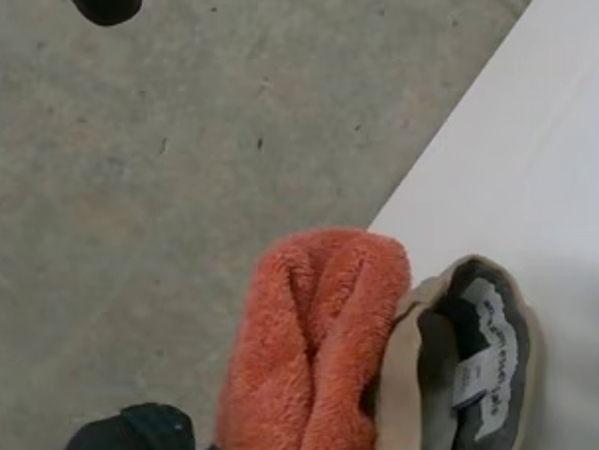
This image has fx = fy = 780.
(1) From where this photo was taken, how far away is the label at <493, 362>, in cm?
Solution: Roughly 29.2 centimeters.
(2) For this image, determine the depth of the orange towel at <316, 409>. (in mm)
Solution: Roughly 290 millimeters.
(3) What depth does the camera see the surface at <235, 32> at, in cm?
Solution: Roughly 52.8 centimeters.
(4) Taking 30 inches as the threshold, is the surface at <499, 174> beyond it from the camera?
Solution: No.
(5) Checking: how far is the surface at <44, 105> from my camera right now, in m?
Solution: Roughly 0.508 meters.
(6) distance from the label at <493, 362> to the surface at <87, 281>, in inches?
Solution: Roughly 12.5 inches.
